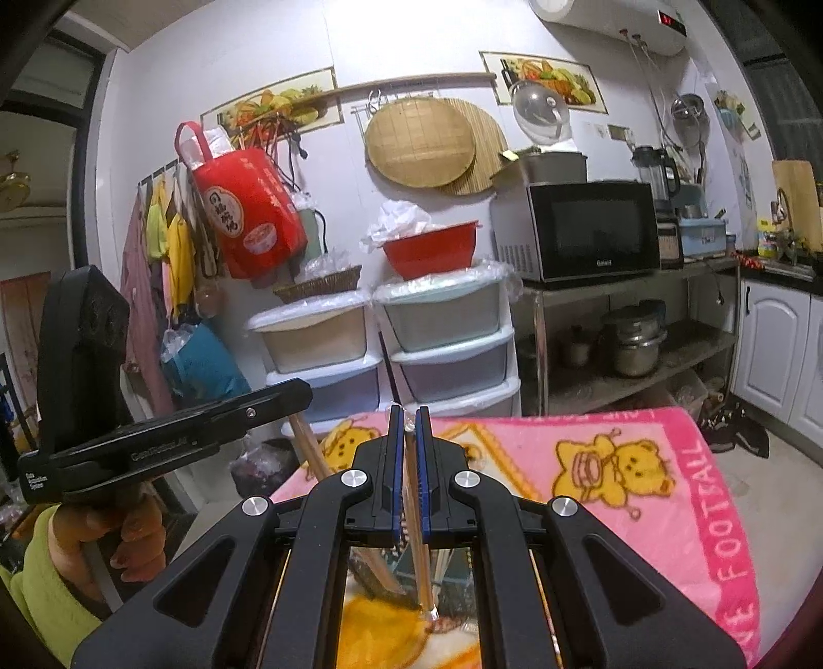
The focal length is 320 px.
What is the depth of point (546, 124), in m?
0.92
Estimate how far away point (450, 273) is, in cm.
74.8
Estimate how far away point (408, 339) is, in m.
0.82
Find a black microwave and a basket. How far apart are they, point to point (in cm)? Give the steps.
Black microwave: at (590, 231), depth ≈ 70.0 cm
Basket: at (338, 282), depth ≈ 81.5 cm
Difference in the image plane ≈ 67.7 cm
Depth difference = 81.5 − 70.0 = 11.5 cm
Distance = √(difference in the image plane² + depth difference²) = √(67.7² + 11.5²) = 68.7 cm
